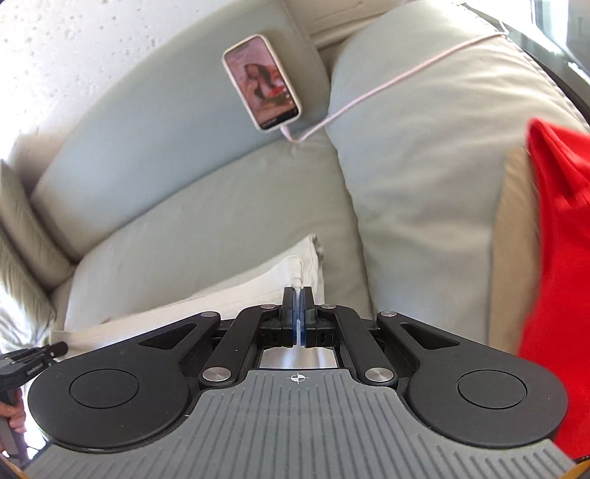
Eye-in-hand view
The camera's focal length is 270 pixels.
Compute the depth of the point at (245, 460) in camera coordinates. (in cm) 3 cm
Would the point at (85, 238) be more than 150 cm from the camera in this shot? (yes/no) no
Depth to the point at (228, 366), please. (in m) 0.06 m
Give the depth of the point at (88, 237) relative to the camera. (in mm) 625 mm
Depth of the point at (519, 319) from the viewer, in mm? 126 mm
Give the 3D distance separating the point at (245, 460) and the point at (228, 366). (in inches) 1 in
